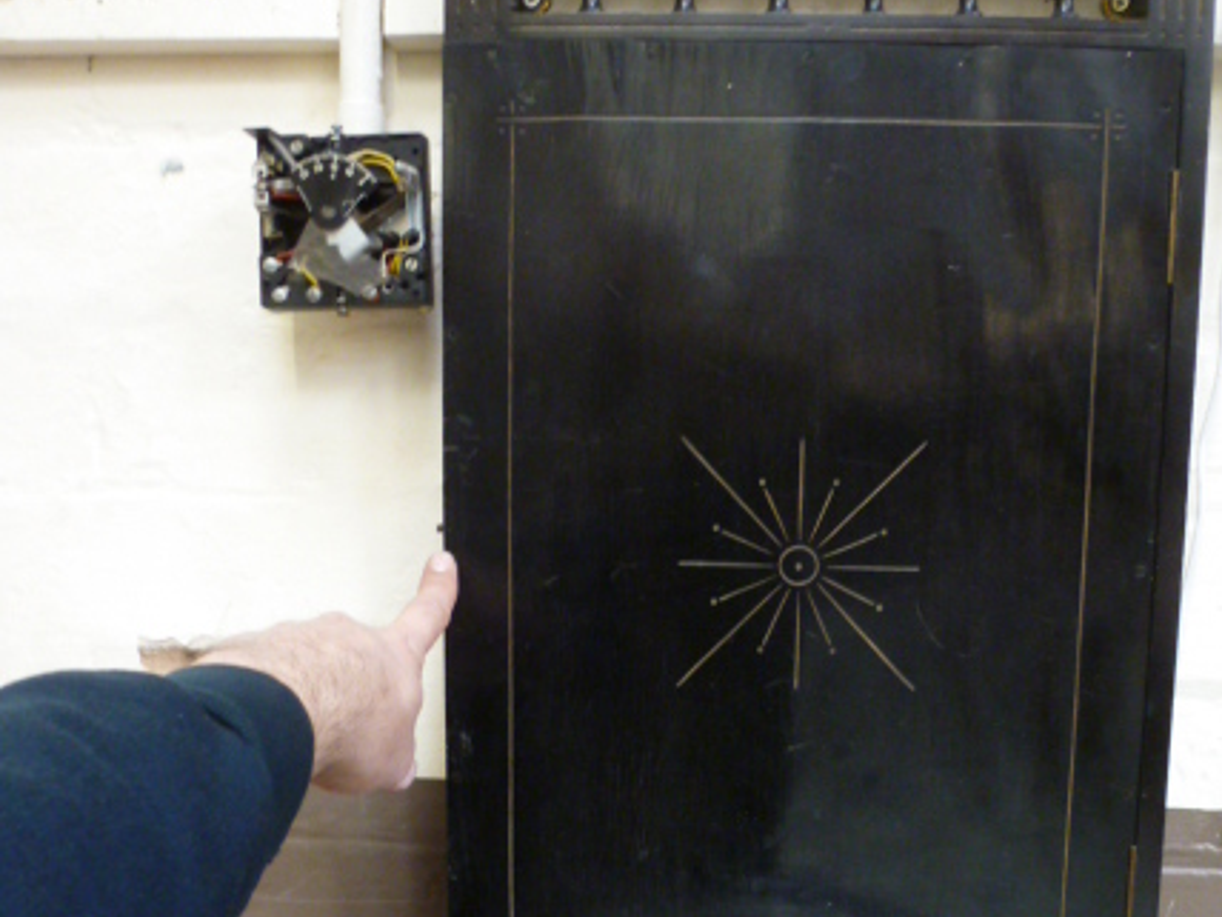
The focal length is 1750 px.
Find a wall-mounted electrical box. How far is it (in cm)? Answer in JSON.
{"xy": [344, 221], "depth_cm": 85.5}
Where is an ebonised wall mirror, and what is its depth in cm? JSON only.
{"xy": [817, 638], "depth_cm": 86.3}
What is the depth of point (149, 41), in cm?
87.3
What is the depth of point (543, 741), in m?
0.868
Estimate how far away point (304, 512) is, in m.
0.910
